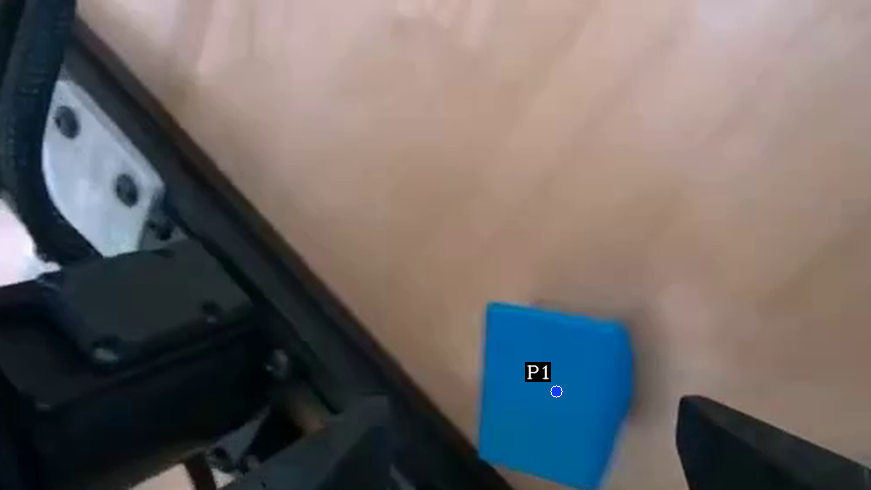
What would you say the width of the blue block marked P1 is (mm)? roughly 34 millimeters
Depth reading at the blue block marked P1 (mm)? roughly 128 millimeters
